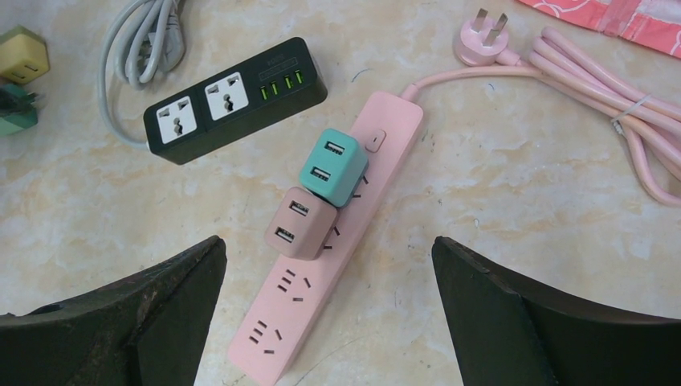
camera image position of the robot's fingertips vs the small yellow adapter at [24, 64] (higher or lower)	lower
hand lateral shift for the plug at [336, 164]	0.002 metres to the right
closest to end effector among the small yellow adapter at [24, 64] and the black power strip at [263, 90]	the black power strip
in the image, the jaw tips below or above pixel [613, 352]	above
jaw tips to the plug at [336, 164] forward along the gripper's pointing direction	0.069 metres
